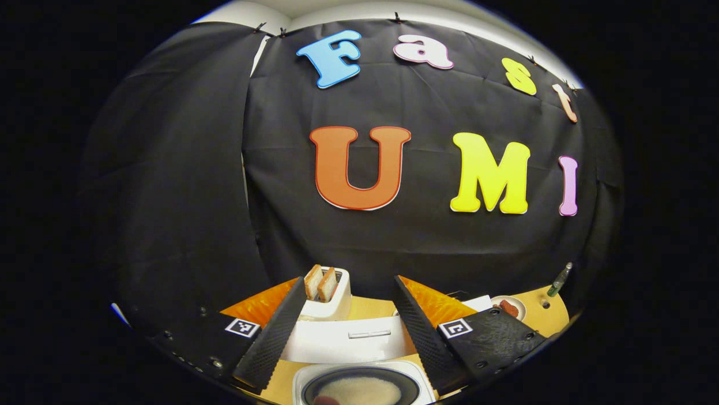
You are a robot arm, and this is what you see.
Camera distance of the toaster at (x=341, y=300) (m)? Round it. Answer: Roughly 0.38 metres
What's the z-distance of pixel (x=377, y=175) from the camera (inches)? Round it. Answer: Roughly 22 inches
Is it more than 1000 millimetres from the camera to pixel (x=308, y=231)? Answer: No
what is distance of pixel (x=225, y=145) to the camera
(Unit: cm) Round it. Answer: Roughly 46 centimetres
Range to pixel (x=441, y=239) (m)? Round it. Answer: Roughly 0.54 metres
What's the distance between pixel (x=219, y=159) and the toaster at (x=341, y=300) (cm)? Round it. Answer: Roughly 59 centimetres
